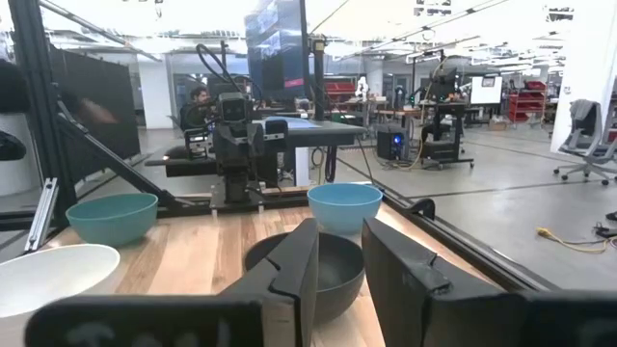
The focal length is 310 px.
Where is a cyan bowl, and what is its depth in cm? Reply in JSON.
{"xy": [333, 208], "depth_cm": 56.5}
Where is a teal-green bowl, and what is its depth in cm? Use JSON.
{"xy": [112, 220], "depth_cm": 52.2}
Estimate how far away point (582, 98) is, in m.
4.070
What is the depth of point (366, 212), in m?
0.575
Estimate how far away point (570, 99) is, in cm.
424.7
